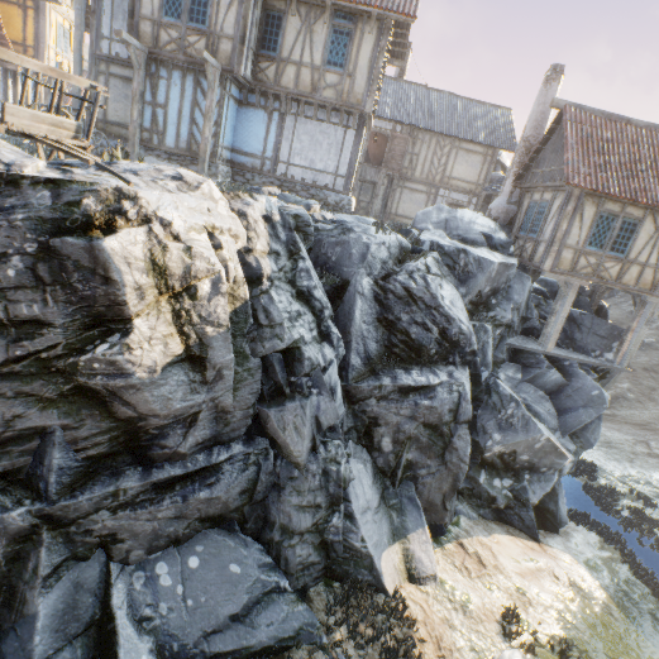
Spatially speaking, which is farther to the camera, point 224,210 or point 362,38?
point 362,38

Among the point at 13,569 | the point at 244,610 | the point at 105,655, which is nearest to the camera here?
the point at 13,569

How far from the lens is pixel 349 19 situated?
1399 cm

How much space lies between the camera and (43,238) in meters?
5.09

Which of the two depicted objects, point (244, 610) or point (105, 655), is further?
point (244, 610)

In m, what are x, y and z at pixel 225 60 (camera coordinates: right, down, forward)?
(-3.51, -9.17, 13.68)

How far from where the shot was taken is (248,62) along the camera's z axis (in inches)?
556

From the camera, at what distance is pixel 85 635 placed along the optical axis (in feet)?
21.1

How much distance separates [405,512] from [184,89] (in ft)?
50.8

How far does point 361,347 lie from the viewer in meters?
10.3

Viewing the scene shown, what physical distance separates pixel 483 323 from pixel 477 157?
609 inches

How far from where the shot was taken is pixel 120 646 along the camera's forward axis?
648 cm

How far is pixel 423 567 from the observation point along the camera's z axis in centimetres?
1009

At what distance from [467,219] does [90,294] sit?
591 inches

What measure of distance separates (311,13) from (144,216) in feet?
42.2

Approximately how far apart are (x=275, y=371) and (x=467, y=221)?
12.2 meters

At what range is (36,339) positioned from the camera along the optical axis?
538 centimetres

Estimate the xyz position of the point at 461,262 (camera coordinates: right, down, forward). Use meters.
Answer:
(4.28, -2.18, 13.07)

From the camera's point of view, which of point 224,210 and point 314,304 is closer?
point 224,210

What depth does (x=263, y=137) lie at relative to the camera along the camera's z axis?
52.2ft

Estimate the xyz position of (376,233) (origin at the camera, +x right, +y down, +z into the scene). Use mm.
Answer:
(1324, -2702, 11322)

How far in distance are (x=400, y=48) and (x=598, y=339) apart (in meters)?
15.2

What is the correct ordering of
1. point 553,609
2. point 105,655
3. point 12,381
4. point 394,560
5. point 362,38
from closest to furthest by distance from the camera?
point 12,381
point 105,655
point 394,560
point 553,609
point 362,38
